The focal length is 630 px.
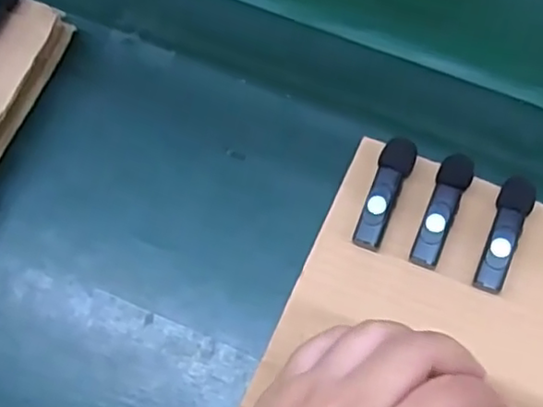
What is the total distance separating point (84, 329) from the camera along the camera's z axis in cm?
34.6

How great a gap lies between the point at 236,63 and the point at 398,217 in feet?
0.460

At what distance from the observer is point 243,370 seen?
1.089ft

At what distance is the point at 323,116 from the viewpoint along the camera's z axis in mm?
376

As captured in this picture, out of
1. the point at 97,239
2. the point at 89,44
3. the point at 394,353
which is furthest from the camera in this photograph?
the point at 89,44

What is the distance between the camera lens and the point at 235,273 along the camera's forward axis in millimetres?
347

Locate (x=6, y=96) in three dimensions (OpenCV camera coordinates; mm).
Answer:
(-147, -59, 372)

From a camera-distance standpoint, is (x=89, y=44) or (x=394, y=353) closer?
(x=394, y=353)

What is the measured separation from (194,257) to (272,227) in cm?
4.6

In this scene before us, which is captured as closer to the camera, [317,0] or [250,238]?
[250,238]

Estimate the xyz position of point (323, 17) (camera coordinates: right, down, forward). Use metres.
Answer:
(0.035, -0.119, 0.410)

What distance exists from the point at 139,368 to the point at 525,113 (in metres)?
0.266

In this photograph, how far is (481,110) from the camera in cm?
37.4

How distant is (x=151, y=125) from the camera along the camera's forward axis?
1.256 ft

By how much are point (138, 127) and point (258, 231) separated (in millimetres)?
97

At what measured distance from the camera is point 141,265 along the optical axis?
357 mm

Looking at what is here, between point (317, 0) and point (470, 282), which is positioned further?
point (317, 0)

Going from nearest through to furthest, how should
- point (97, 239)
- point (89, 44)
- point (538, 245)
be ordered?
point (538, 245) → point (97, 239) → point (89, 44)

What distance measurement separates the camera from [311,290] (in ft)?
1.116

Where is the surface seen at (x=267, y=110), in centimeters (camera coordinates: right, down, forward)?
(-0.1, -5.5, 38.0)

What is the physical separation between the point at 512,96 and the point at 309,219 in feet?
0.478

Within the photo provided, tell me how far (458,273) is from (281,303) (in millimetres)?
97

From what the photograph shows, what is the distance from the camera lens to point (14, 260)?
1.204ft
